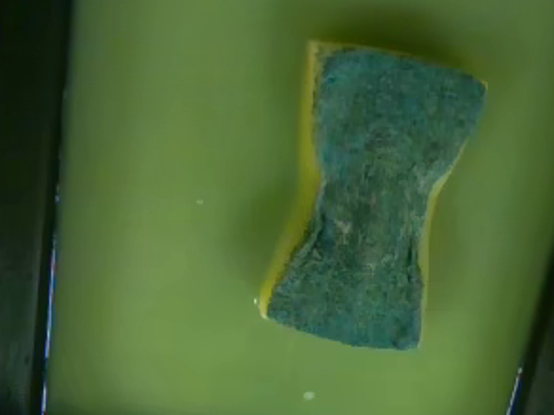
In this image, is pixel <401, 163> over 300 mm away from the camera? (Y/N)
N.
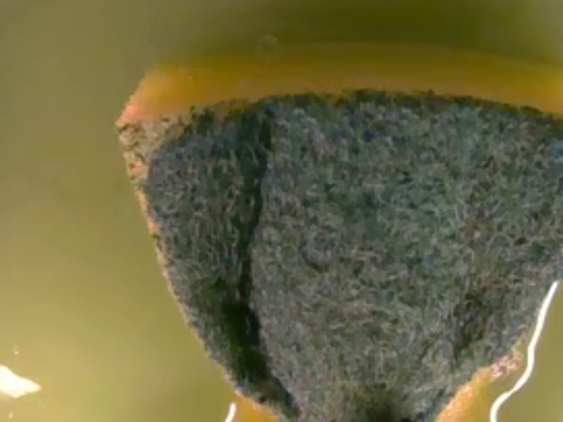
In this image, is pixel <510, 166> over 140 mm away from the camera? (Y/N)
N.
